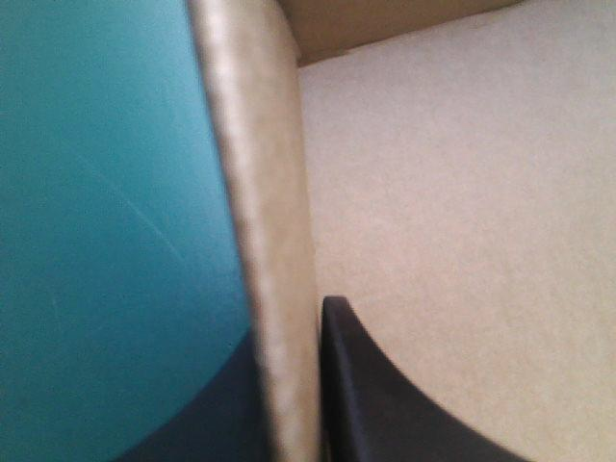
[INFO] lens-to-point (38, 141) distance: 32 centimetres
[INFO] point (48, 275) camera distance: 30 centimetres
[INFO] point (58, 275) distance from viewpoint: 30 centimetres
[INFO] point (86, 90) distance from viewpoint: 32 centimetres
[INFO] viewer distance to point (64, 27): 33 centimetres
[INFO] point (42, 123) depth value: 32 centimetres
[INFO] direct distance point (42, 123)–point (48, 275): 10 centimetres
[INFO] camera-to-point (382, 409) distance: 7 centimetres
